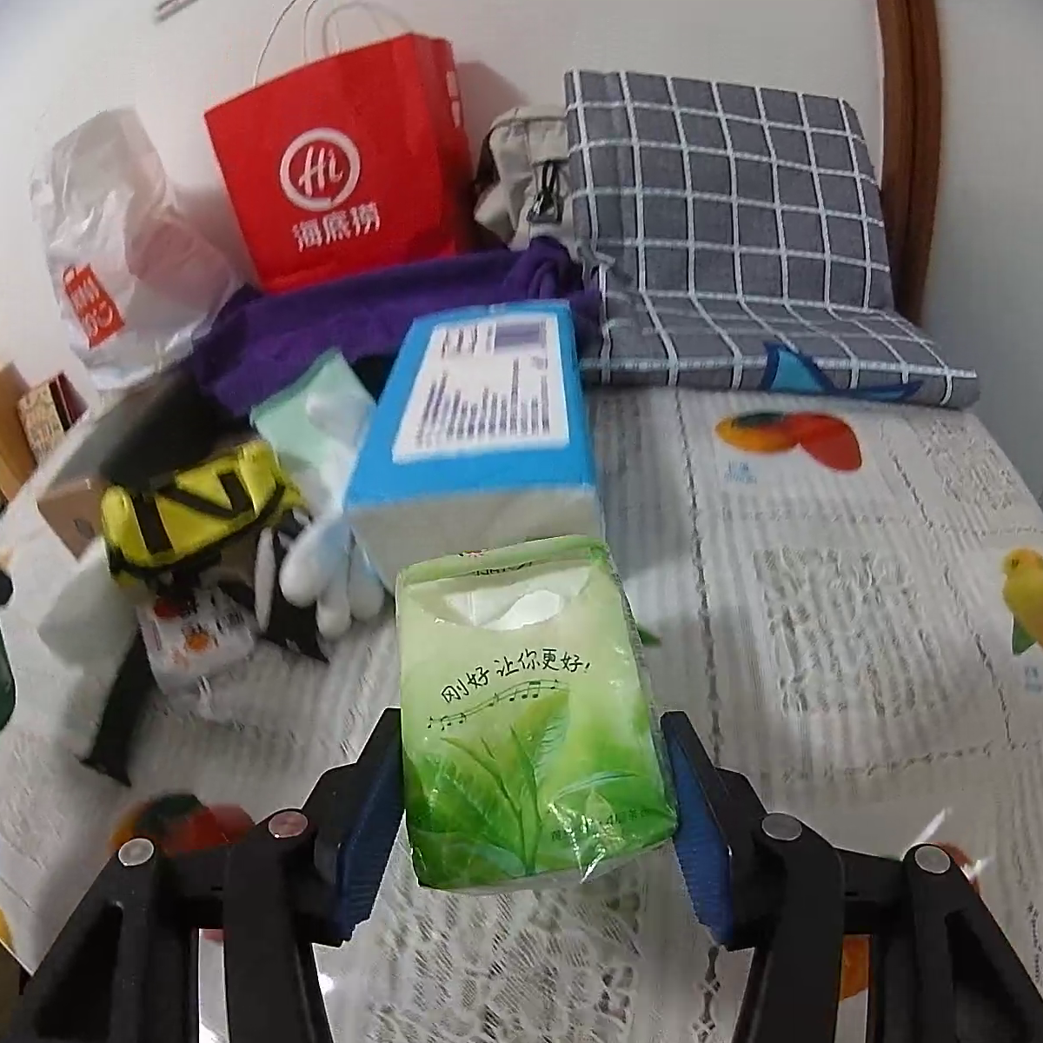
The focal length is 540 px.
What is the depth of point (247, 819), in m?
0.159
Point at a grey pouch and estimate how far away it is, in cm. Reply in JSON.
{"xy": [521, 180], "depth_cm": 38.6}
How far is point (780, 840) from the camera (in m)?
0.070
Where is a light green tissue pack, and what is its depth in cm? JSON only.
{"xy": [535, 768], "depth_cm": 9.8}
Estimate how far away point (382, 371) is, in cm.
29.8
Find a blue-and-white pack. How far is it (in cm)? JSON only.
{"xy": [478, 442], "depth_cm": 18.4}
